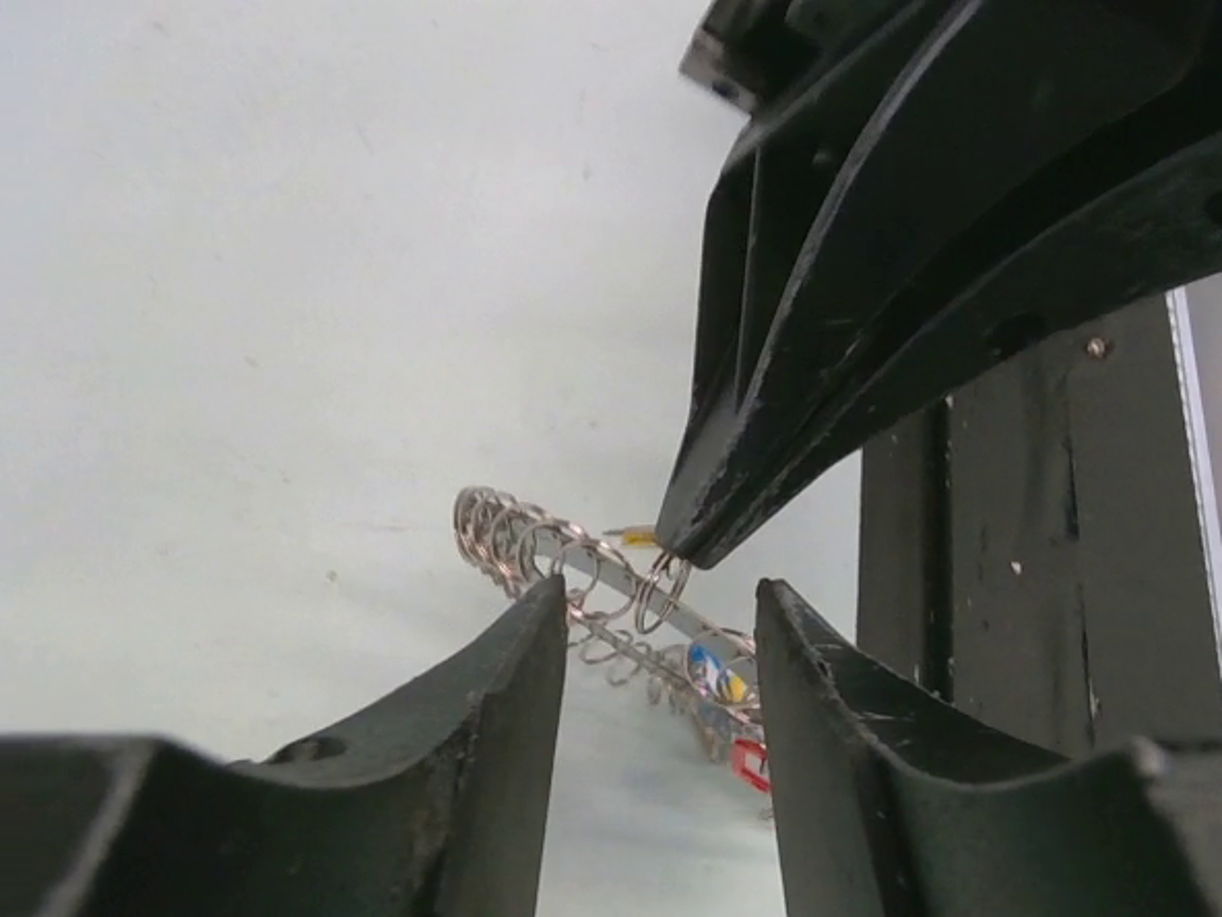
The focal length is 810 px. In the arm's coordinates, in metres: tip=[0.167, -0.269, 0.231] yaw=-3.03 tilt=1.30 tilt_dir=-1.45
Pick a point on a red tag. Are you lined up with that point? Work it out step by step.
Red tag: pixel (746, 765)
Where the gripper would land, going straight down: (682, 747)
Offset right in the picture ≈ 0.027 m
Offset up in the picture ≈ -0.008 m
Picture right, in the arm's axes = (cos(yaw), sin(yaw)) = (cos(-3.03), sin(-3.03)) = (-0.994, -0.111)
Picture up, in the arm's axes = (-sin(yaw), cos(yaw)) = (0.111, -0.994)
Move = offset right * picture right + offset up * picture up = 0.027 * (-0.994, -0.111) + (-0.008) * (0.111, -0.994) = (-0.028, 0.005) m
Target = tip + move = (0.167, -0.269) + (-0.028, 0.005) = (0.139, -0.264) m
Length of the move = sqrt((-0.028)^2 + 0.005^2) = 0.028 m
Lined up (within 0.02 m)? 0.028 >= 0.02, so no
